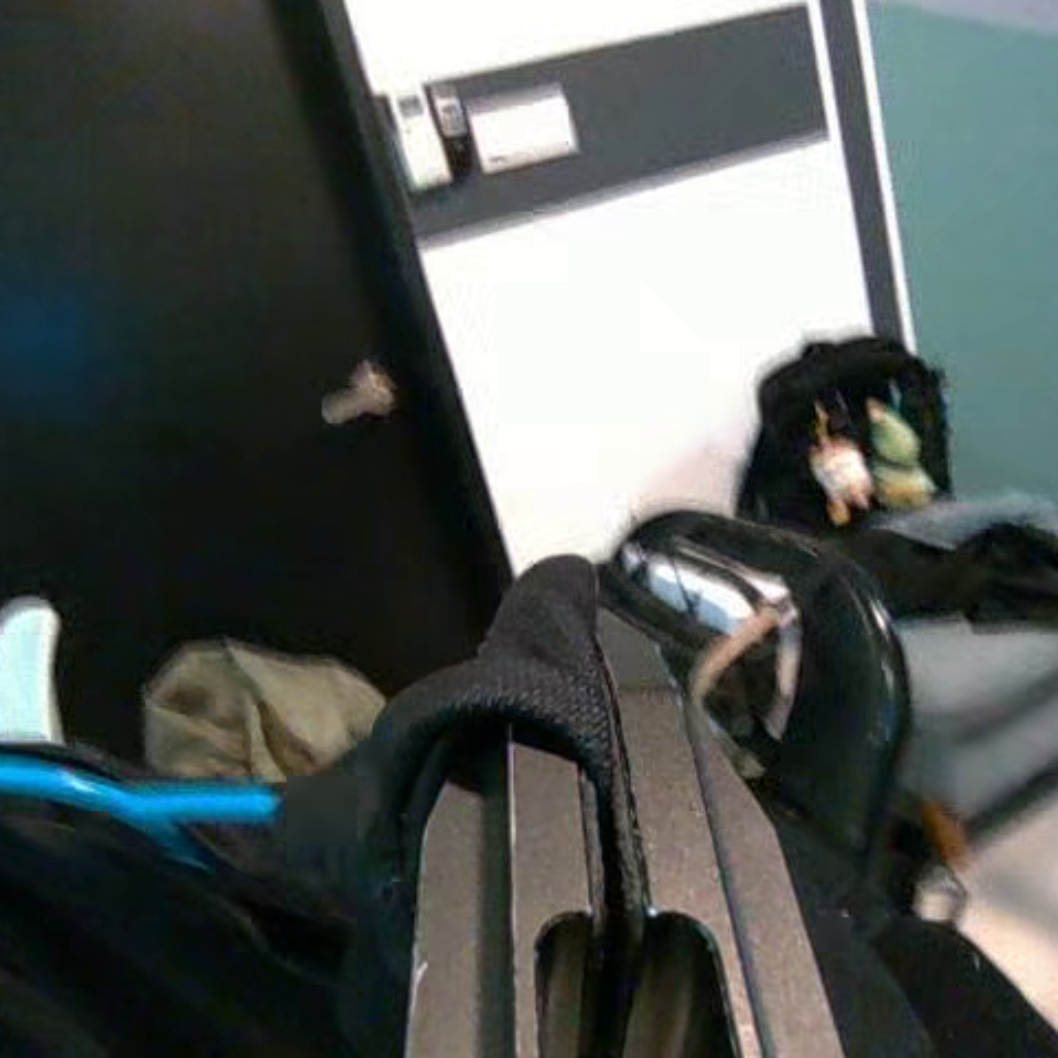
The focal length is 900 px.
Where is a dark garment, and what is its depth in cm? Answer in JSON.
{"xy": [1015, 574], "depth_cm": 108.0}
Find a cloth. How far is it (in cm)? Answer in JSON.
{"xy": [230, 706], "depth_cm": 116.1}
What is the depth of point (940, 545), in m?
1.10
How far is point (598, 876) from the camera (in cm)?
6.8
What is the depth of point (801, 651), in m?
0.64
